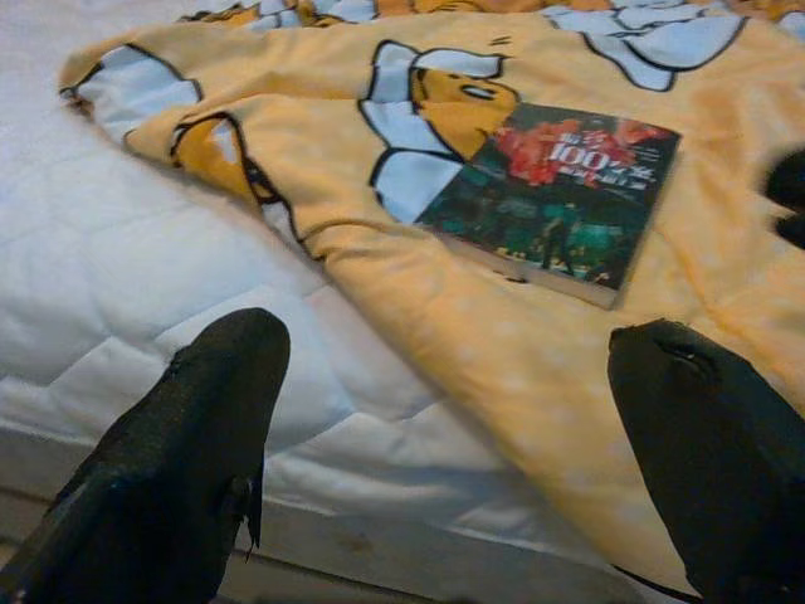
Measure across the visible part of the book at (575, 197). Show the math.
Actual size ≈ 13.6 cm
Endpoints: (472, 159), (647, 225)
Size in the image = √((647 - 472)² + (225 - 159)²) = 187 px
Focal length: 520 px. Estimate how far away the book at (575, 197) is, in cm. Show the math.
Distance from the camera = focal length · actual size / size in the image = 520 · 13.6 / 187 = 37.8 cm
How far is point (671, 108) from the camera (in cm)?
44.1
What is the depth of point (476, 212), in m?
0.352
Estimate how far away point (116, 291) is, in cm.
35.8
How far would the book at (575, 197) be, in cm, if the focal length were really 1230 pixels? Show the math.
Distance from the camera = focal length · actual size / size in the image = 1230 · 13.6 / 187 = 89.5 cm
